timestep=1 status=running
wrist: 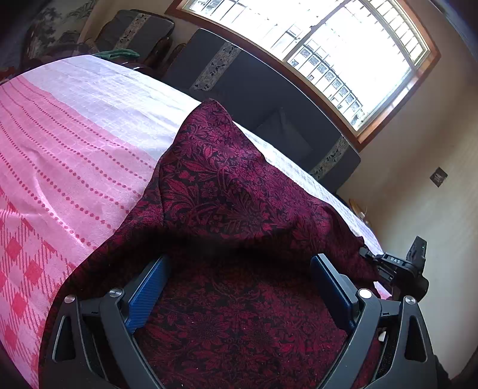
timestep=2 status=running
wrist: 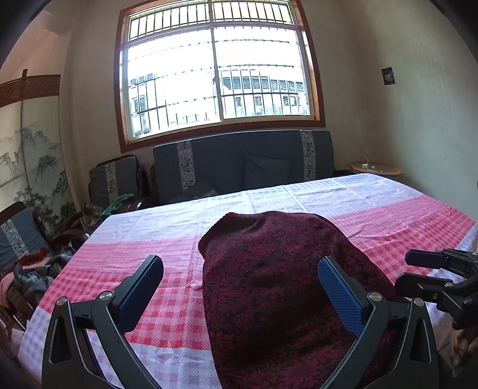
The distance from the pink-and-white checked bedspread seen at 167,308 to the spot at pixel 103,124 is 1945 mm.
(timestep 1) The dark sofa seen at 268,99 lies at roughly 1014 mm from the camera.
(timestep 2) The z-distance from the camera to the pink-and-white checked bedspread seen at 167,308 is 239 mm.
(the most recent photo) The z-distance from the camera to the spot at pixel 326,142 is 1495 mm.
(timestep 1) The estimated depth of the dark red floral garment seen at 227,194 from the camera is 143 mm.
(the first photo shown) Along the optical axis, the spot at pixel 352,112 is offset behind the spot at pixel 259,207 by 1193 mm.
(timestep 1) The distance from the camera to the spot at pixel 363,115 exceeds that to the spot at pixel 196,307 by 1231 mm.
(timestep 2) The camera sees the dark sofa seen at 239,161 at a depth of 1455 mm.
